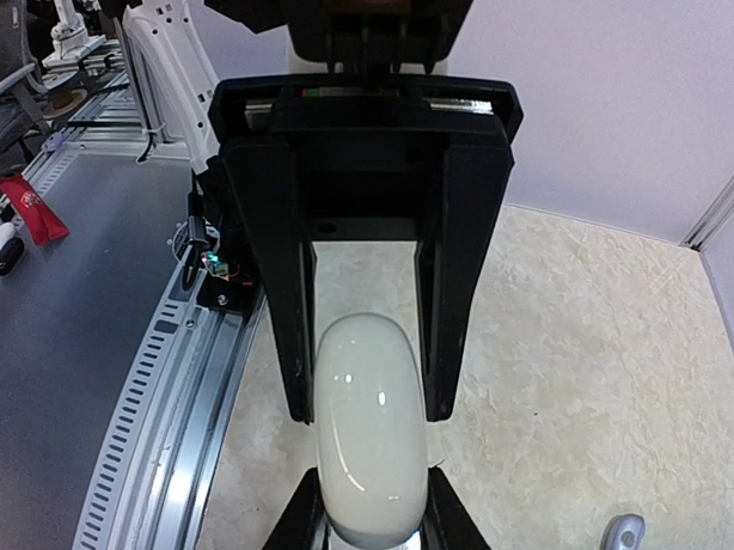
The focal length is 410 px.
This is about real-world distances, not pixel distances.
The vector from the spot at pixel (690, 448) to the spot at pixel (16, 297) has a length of 92.2 centimeters.
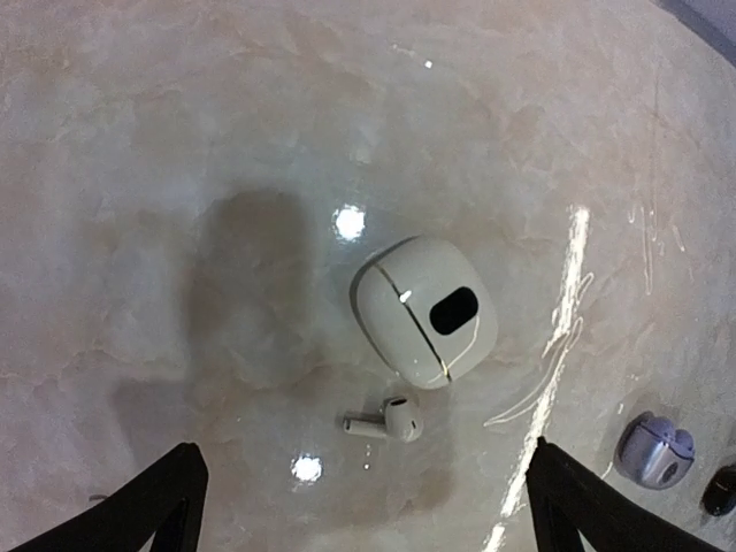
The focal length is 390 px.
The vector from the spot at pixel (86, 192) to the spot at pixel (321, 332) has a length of 11.4 centimeters.
